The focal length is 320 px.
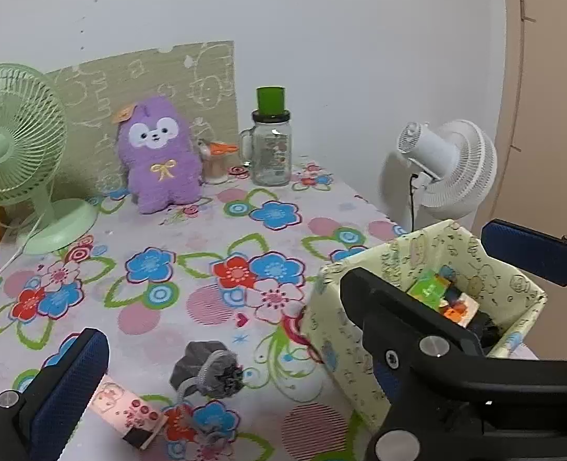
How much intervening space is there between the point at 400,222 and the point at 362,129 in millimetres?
405

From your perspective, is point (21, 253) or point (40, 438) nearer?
point (40, 438)

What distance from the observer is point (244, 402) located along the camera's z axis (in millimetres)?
259

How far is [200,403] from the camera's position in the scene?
0.253m

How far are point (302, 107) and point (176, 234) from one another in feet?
1.417

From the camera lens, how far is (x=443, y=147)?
72.9 centimetres

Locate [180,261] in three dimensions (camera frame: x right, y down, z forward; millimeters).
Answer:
(-141, 42, 423)

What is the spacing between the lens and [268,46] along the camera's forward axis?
1.988 ft

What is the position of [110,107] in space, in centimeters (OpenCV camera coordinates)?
(-33.0, -24.6, 53.1)

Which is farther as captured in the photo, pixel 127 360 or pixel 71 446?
pixel 127 360

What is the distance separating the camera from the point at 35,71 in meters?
0.289

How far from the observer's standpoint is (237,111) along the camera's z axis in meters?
0.655

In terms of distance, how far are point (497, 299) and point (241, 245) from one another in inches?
13.45

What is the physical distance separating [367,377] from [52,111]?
477mm

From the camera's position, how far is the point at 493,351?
0.198 meters

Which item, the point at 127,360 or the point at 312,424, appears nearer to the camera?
the point at 312,424

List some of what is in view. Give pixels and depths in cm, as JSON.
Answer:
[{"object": "yellow fabric basket", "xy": [345, 345], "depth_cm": 23.9}, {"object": "small cup", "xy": [216, 160], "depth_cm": 59.8}, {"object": "green cap", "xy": [270, 101], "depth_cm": 53.7}, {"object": "white fan", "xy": [444, 167], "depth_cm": 74.8}, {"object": "green desk fan", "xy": [6, 147], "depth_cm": 29.3}, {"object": "purple plush toy", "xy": [158, 160], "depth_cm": 51.1}]

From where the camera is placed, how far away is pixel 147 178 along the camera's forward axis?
50.8cm
